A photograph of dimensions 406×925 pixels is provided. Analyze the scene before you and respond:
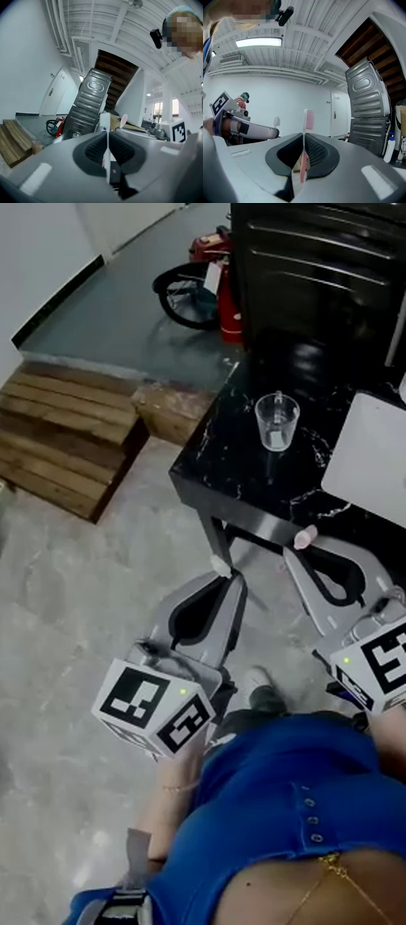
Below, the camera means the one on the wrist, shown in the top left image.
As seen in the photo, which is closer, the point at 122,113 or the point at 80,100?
the point at 80,100

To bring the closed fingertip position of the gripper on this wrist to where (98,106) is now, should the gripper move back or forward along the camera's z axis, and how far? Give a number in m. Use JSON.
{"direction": "forward", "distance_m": 0.920}

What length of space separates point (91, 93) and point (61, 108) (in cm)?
281.1

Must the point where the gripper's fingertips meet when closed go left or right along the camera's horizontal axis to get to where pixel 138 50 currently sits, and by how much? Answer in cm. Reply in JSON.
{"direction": "right", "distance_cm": 87.2}

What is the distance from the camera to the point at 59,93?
2494mm

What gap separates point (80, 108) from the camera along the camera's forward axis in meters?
0.984

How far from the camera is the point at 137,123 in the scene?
41.18 inches

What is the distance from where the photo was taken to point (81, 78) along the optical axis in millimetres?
2904

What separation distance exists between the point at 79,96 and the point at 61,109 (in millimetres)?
2715

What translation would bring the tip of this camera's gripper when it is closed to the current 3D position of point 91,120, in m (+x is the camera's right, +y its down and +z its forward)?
(-0.187, 0.268, 0.861)

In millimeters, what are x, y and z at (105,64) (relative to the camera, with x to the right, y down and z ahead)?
(92, -1172, 1686)

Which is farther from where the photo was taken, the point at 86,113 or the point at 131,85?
the point at 131,85

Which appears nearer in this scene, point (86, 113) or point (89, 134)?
point (89, 134)

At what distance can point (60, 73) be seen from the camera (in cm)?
201.9

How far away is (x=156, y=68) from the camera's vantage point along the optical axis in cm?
112.7

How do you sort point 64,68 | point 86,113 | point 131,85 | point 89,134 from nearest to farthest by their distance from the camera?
1. point 89,134
2. point 86,113
3. point 131,85
4. point 64,68

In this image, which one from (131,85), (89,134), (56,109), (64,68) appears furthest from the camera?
(56,109)

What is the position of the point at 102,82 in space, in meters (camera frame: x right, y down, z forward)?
(0.009, -0.369, 1.114)

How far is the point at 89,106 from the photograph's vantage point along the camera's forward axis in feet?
3.310

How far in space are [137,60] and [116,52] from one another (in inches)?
22.73

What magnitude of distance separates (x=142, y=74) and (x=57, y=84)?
3037 millimetres

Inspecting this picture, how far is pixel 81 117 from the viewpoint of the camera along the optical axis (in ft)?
3.156

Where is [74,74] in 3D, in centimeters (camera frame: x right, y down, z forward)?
(-143.3, -145.6, 289.8)

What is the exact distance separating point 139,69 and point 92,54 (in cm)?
147.3

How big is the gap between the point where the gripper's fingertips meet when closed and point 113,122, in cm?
78.9

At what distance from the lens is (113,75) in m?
1.899

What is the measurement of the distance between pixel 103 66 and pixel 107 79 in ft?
2.767
